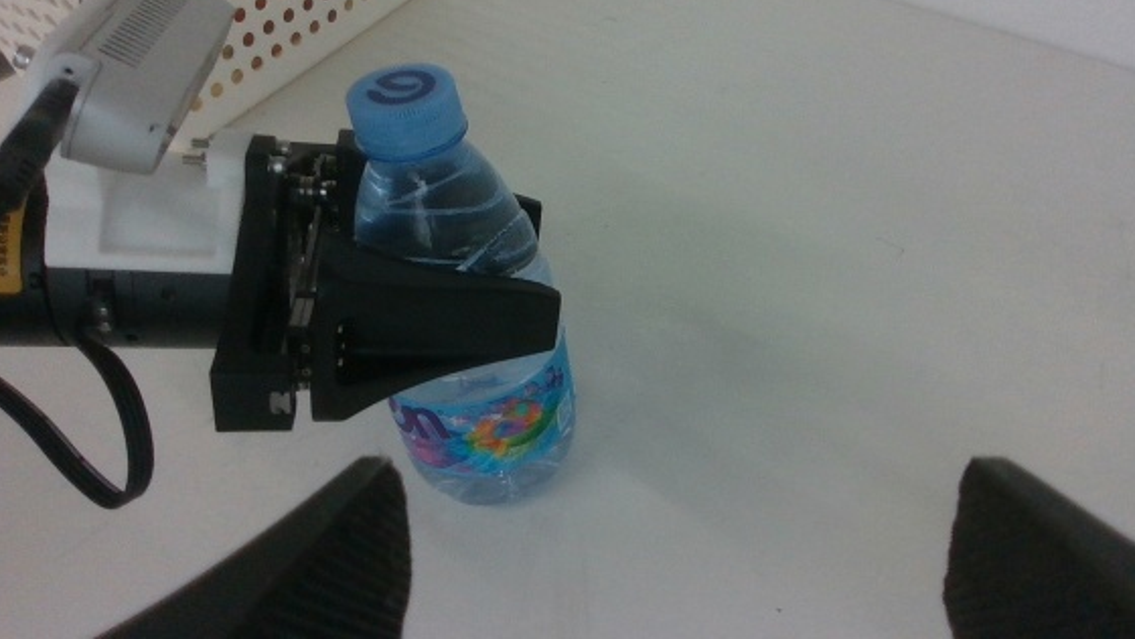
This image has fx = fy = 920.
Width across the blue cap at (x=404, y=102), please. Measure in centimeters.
I'd estimate 3.0 cm.
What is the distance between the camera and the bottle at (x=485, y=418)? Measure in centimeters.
Approximately 31.5 cm.
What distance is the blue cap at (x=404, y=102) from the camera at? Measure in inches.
Estimated at 9.8 in.
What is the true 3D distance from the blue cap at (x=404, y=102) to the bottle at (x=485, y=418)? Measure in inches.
Somewhere around 4.6 in.
